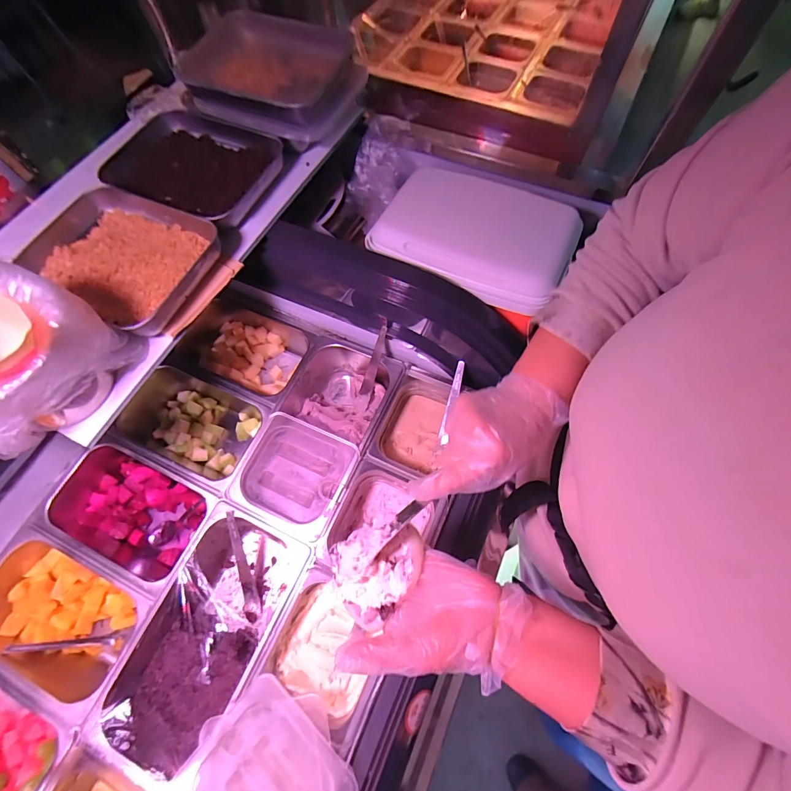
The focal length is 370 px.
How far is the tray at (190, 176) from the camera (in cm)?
59.8
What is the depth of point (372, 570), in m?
0.350
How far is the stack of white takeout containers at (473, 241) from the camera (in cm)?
60.8
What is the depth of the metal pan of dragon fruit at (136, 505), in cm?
62.3
